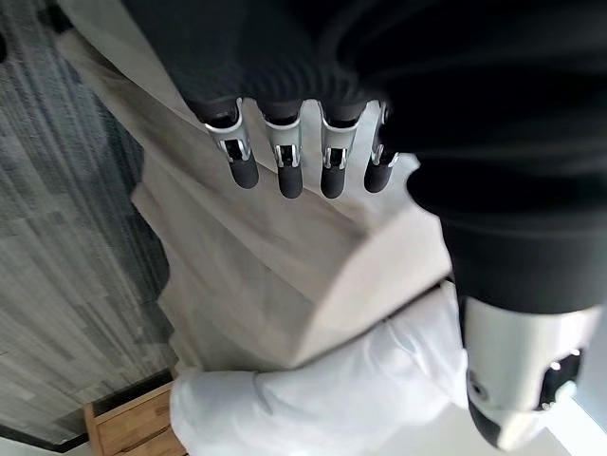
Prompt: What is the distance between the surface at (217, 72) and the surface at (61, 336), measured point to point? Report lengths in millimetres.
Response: It's about 1372 mm.

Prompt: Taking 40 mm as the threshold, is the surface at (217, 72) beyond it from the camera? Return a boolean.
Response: True

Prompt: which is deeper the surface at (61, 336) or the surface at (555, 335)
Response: That would be the surface at (61, 336).

